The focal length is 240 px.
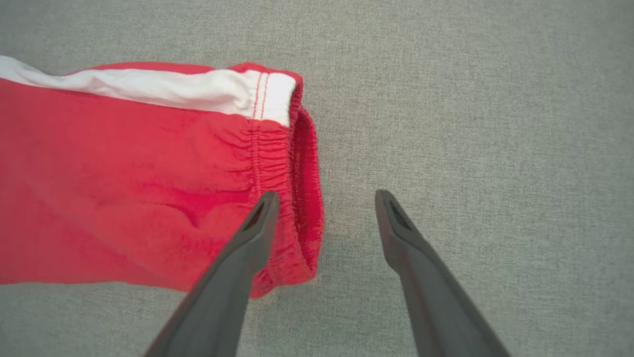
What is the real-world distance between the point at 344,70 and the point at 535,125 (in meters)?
0.14

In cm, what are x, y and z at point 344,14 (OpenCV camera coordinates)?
(2.3, -13.3, 19.6)

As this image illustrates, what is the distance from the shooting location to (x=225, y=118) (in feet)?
0.40

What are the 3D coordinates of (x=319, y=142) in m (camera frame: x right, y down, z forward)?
(0.002, -0.025, 0.172)

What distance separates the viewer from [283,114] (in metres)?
0.11

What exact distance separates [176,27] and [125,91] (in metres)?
0.09

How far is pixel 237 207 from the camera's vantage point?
12.0 centimetres

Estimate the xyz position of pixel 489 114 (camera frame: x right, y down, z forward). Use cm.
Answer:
(12.5, -4.6, 17.4)

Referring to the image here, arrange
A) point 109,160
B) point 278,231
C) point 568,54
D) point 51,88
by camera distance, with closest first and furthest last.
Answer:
1. point 278,231
2. point 109,160
3. point 51,88
4. point 568,54

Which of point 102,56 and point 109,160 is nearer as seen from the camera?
point 109,160

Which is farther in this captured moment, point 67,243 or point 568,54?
point 568,54

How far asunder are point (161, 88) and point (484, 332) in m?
0.17

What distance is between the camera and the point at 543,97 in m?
0.18

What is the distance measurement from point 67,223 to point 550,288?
1.016 feet

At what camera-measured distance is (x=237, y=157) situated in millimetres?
119

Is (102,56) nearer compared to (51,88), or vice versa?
(51,88)

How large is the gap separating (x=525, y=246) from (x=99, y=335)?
11.79 inches

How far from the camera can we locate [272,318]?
157mm

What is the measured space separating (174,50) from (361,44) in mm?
150

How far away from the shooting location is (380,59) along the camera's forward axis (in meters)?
0.18

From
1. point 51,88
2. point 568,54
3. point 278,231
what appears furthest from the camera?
point 568,54

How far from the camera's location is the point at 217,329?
0.06 meters

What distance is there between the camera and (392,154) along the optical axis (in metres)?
0.17
